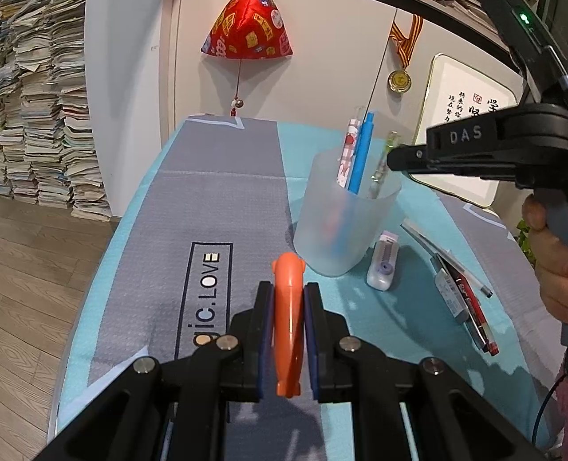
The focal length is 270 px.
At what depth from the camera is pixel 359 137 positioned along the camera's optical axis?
8.82 inches

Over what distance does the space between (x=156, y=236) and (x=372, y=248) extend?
0.225 meters

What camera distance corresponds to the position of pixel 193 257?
23.8 centimetres

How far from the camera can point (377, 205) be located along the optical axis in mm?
191

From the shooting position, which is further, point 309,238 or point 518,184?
point 309,238

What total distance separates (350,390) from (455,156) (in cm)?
11.3

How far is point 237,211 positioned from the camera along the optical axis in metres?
0.292

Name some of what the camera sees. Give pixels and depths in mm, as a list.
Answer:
- frosted translucent cup [346,221]: 203 mm
- counter [220,208]: 291 mm
- orange plastic pen [289,323]: 110 mm

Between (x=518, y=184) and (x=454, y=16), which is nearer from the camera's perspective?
(x=518, y=184)

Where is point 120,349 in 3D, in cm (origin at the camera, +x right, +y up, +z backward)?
(-12.1, -8.8, -16.1)

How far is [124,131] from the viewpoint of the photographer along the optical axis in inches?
24.28

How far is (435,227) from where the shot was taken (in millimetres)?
336

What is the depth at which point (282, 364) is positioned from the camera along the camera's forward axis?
102 millimetres

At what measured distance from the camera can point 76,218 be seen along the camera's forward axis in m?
0.878

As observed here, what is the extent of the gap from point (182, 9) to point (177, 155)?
0.442 metres

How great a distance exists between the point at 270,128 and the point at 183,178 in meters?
0.209

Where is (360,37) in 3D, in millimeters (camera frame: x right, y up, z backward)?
(184, 470, -522)
